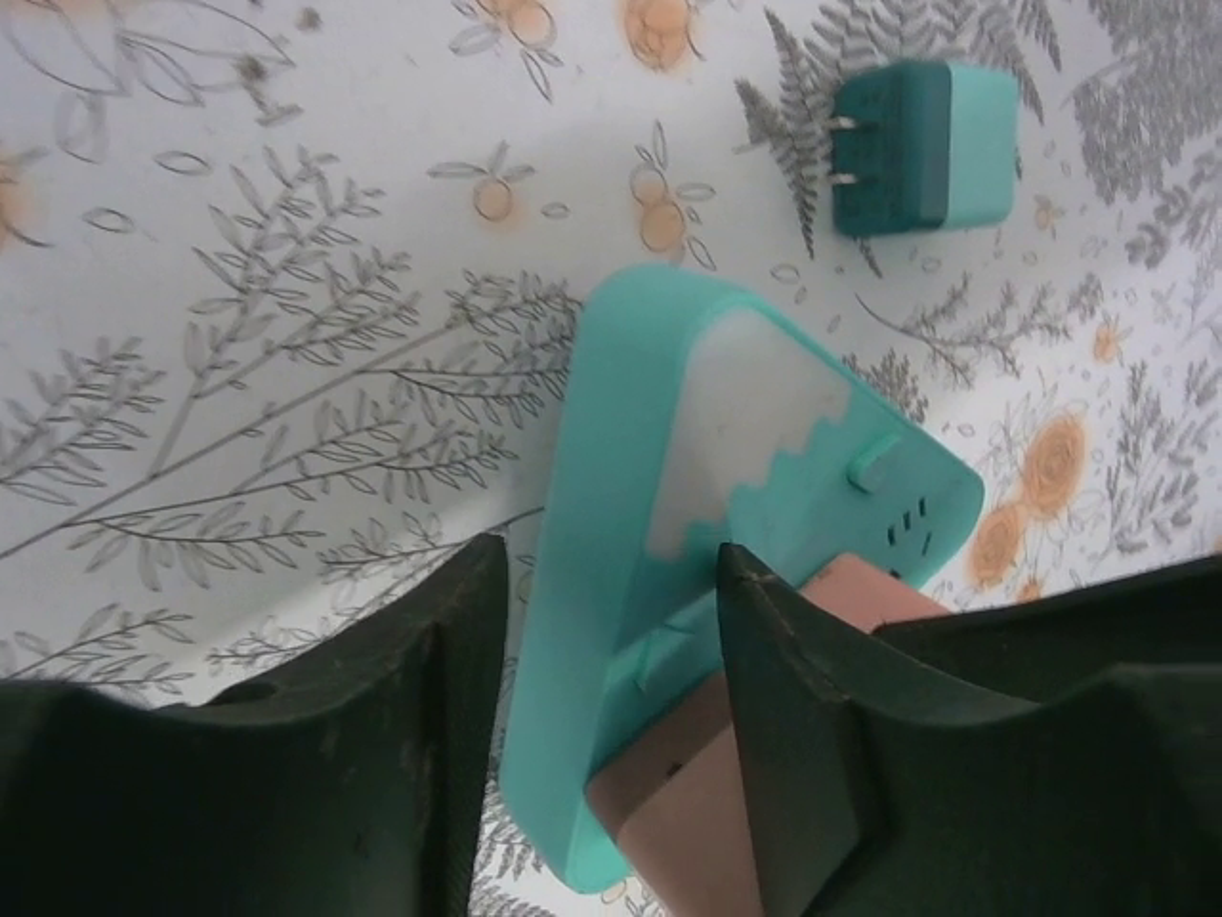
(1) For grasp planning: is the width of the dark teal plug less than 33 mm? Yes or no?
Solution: no
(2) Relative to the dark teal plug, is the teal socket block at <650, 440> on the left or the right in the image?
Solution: left
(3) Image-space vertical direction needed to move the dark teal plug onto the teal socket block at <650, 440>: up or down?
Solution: down
